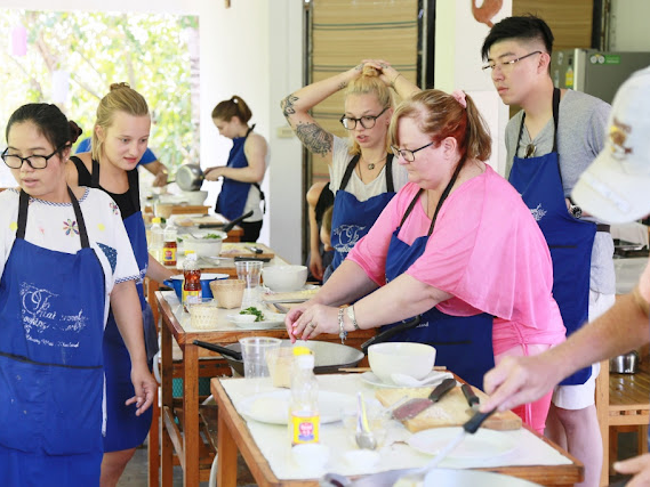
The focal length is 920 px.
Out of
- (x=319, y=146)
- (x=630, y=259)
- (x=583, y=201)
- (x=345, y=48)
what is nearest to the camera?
(x=583, y=201)

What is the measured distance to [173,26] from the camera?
13.4 m

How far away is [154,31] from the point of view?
43.9 feet

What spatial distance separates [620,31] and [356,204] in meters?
5.21

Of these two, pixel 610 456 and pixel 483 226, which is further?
pixel 610 456

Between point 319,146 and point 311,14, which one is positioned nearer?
point 319,146

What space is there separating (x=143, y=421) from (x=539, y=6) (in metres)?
5.61

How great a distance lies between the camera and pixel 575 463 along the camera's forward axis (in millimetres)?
1784

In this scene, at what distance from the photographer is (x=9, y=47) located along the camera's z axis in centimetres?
1269

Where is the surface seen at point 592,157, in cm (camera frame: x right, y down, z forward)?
(93, -30, 320)

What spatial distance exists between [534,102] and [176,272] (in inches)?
72.8

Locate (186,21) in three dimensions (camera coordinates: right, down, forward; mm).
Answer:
(-1993, -3211, 13295)

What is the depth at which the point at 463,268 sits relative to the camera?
8.42ft

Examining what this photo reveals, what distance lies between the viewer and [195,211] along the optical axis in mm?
7410

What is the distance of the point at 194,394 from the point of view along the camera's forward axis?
3091 millimetres

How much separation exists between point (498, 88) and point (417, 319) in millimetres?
1106

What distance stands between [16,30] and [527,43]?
1000cm

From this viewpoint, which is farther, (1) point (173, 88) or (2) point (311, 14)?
(1) point (173, 88)

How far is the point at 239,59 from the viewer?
9346 millimetres

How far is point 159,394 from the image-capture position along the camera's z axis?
435 centimetres

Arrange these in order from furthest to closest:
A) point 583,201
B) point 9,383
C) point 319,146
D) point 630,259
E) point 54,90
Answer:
point 54,90
point 630,259
point 319,146
point 9,383
point 583,201

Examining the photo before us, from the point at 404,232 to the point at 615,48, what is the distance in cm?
586

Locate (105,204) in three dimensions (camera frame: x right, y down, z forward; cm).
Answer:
(-68, -12, 287)
